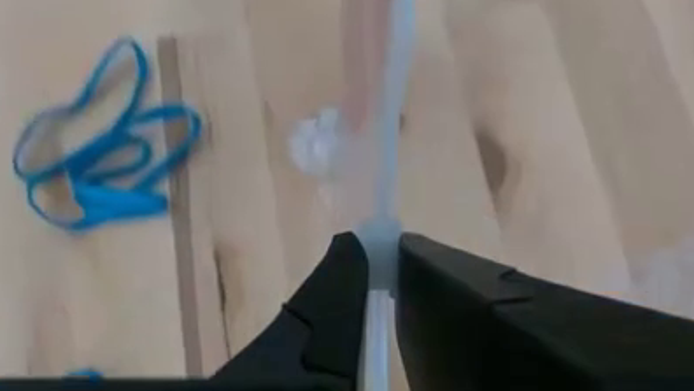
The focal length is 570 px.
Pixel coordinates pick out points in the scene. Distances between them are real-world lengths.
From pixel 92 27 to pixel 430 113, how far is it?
163mm

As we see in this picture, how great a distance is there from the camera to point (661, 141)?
0.236m

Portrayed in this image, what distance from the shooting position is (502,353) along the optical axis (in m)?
0.064

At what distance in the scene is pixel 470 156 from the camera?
9.33 inches

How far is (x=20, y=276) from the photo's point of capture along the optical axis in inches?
9.10

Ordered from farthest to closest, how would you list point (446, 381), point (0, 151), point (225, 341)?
point (0, 151)
point (225, 341)
point (446, 381)

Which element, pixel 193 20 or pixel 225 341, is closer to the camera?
pixel 225 341

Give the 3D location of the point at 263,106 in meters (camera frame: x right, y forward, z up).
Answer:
(-0.037, 0.245, 0.039)

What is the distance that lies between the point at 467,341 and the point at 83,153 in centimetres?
21.9

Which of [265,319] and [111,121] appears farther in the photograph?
[111,121]

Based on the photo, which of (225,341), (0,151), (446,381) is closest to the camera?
(446,381)

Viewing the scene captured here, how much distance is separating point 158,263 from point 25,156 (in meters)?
0.081

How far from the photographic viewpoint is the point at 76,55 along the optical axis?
10.02 inches

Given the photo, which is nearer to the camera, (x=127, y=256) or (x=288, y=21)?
(x=127, y=256)

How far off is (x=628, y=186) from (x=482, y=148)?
2.30 inches

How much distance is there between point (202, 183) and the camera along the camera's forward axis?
0.238 meters

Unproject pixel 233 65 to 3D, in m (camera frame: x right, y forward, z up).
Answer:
(-0.051, 0.250, 0.058)

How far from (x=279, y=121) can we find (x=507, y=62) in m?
0.102

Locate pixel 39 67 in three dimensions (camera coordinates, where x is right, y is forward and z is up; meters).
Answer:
(-0.144, 0.254, 0.060)

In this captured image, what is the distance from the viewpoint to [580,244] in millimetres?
227

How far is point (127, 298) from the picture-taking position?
22.8cm

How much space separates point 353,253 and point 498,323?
3.5cm

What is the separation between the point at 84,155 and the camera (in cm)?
24.1
